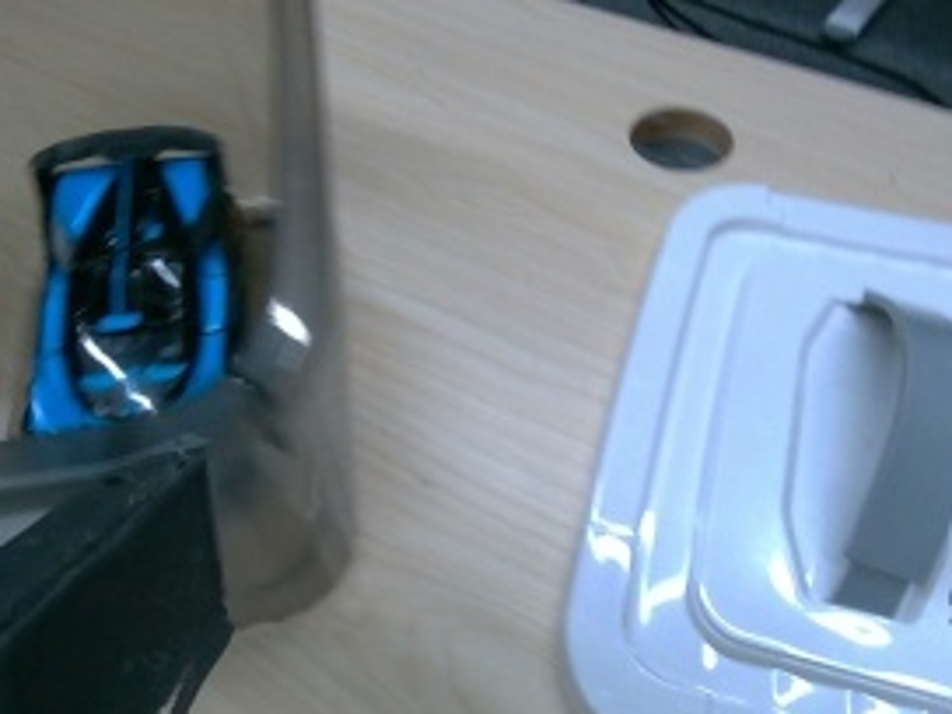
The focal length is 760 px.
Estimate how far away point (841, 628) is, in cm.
23.4
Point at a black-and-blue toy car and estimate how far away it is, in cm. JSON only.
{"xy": [138, 323], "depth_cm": 25.0}
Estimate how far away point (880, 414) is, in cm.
27.6
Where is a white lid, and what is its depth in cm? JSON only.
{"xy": [827, 712], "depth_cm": 22.1}
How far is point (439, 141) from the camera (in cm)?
36.8
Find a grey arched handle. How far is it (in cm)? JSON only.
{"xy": [925, 463], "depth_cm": 21.5}
